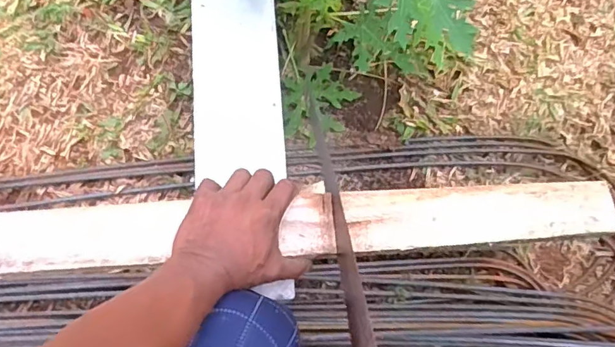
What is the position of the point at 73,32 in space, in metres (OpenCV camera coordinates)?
(-0.398, -0.239, 0.850)

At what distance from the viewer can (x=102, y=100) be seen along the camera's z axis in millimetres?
807

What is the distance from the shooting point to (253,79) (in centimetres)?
60.4

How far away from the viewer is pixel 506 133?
0.866 metres

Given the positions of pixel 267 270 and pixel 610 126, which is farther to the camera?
pixel 610 126

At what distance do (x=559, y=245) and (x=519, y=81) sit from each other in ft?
0.944

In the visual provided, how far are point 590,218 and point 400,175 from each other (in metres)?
0.310

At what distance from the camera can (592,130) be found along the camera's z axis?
0.893 m

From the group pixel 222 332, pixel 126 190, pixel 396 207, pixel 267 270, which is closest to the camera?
pixel 222 332

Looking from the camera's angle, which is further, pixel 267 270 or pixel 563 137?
pixel 563 137

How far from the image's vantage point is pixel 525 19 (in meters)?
0.936

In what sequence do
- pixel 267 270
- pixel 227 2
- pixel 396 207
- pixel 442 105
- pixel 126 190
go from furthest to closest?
pixel 442 105 > pixel 126 190 > pixel 227 2 > pixel 396 207 > pixel 267 270

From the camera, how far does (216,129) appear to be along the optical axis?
57.5cm

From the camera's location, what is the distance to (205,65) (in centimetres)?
59.5

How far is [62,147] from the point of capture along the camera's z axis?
30.67 inches

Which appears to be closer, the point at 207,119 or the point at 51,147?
the point at 207,119

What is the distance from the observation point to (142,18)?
85.2 cm

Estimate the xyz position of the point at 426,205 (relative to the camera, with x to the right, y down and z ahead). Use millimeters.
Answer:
(125, 33, 533)

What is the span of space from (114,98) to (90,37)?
127 millimetres

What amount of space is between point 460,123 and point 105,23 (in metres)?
0.624

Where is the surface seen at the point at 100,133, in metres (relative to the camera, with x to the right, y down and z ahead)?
(-0.325, -0.062, 0.790)

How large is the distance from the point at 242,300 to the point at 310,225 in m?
0.106

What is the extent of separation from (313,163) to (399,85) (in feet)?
0.615
